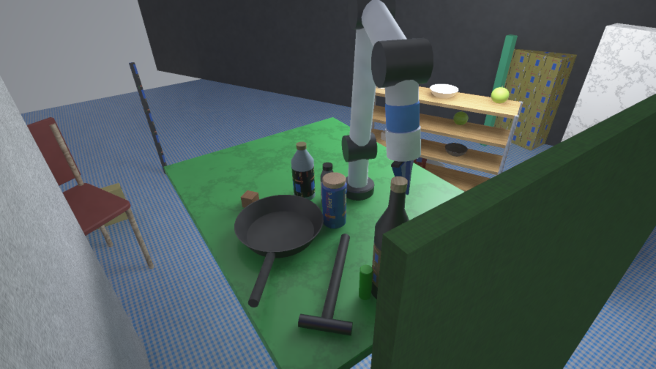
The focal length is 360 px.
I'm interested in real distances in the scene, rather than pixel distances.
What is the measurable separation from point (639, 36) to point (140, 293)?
286.3cm

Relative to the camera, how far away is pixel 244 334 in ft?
5.59

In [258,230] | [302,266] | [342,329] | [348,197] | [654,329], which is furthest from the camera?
[654,329]

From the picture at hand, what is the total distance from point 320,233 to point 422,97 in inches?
49.65

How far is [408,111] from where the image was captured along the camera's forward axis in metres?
0.65

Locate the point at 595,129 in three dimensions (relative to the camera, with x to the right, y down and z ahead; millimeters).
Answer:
(236, -49, 315)

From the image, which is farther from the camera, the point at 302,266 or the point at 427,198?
the point at 427,198

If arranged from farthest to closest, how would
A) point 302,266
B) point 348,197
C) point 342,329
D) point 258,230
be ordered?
point 348,197
point 258,230
point 302,266
point 342,329

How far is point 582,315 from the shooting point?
74.6 cm

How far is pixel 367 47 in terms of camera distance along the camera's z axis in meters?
0.83

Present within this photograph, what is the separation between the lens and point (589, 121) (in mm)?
2062

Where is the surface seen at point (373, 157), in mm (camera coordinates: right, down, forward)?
(135, -79, 1056)

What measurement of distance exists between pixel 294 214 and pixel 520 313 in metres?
0.72

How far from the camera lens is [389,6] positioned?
77.8 centimetres

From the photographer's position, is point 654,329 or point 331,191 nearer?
point 331,191

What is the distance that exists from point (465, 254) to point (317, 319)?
0.56 m

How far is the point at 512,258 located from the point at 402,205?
14.69 inches

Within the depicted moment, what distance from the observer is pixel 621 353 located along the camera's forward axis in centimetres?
159.2

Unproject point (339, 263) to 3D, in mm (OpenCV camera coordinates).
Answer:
(27, 191, 858)

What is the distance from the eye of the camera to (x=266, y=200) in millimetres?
1056

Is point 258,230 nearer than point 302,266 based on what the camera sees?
No

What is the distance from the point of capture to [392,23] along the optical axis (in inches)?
27.21

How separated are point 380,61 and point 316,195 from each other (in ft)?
1.92
